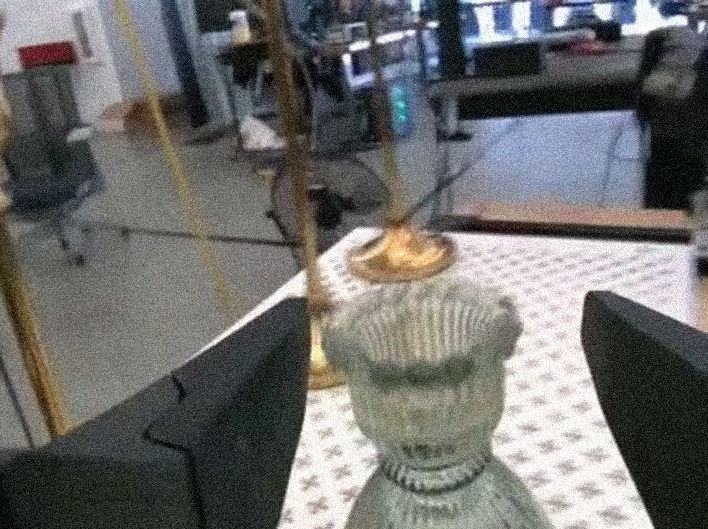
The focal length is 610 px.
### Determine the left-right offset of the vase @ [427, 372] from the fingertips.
left: 0.4 centimeters

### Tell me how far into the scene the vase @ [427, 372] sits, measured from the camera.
8.4 centimeters

